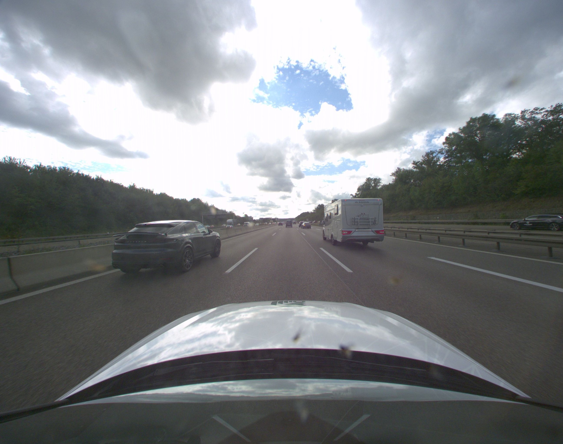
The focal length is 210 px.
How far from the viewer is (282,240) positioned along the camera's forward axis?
1757 cm

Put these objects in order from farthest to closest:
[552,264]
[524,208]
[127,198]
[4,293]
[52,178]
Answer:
[127,198], [52,178], [524,208], [552,264], [4,293]

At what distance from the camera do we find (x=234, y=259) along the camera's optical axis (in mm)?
8793

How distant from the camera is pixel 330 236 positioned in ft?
46.3

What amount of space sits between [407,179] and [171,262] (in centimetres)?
6917

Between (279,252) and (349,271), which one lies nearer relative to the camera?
(349,271)

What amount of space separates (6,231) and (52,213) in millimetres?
11580

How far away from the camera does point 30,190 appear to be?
42.9m

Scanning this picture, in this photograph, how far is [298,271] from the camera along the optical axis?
6.44 meters

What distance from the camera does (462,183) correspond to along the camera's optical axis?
36.0 meters

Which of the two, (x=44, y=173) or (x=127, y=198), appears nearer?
(x=44, y=173)

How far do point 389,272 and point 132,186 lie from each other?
92673 mm

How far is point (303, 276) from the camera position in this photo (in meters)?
5.78

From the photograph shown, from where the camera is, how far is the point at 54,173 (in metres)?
53.0

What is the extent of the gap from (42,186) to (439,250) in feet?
223

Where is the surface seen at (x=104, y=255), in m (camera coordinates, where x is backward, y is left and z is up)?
(-3.69, 3.17, -0.60)

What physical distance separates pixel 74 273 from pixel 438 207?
51.4 metres

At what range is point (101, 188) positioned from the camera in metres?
60.1

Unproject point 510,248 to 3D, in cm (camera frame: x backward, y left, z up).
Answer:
(-1074, -1148, -138)

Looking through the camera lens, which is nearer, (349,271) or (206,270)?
(349,271)

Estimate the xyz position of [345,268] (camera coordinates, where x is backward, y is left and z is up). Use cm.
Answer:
(-680, -193, -151)

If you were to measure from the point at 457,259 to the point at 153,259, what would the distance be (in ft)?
33.0

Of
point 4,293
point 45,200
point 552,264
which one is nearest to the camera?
point 4,293
